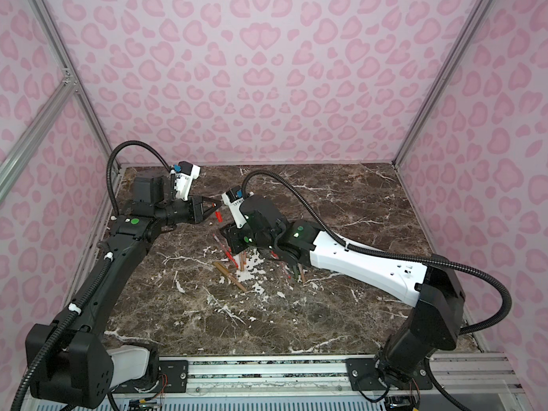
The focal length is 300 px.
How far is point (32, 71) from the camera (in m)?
0.794
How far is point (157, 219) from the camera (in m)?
0.609
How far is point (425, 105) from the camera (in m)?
1.039
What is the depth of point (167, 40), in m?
0.900
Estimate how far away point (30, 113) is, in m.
0.796
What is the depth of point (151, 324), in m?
0.836
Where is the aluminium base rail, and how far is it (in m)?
(495, 372), 0.766 m
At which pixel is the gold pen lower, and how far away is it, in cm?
(222, 269), 93.2 cm
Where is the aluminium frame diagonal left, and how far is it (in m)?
(38, 124), 0.787 m
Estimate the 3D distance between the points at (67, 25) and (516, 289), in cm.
140.7
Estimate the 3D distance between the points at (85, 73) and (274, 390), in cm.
107.6
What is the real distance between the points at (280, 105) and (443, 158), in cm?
58.6
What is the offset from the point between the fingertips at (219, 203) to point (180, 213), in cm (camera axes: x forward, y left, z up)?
-9.3, 8.1, -1.9
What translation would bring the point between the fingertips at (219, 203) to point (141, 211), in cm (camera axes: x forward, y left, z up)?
-15.2, 14.9, -1.0
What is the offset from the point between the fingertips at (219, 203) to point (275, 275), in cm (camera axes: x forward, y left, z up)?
15.6, -16.4, -23.3
